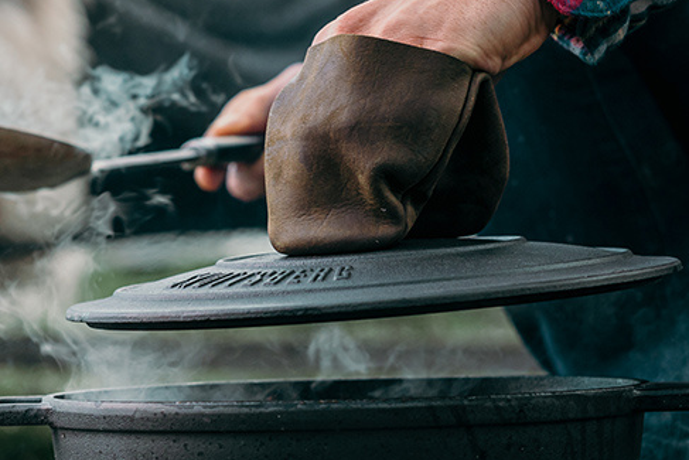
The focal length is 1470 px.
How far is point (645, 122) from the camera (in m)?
0.949
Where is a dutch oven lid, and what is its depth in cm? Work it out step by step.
Pixel: (371, 283)
Opposite edges: (65, 314), (676, 263)
Size in pixels = √((676 − 65)² + (314 − 263)²) = 613 px
True size ≈ 24.6 cm
Distance = focal length × true size ÷ size in pixels = 1470 × 24.6 ÷ 613 = 59.0 cm
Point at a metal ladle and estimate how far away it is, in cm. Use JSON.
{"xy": [54, 157], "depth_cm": 85.5}
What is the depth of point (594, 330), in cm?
97.7
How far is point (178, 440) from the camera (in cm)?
60.8
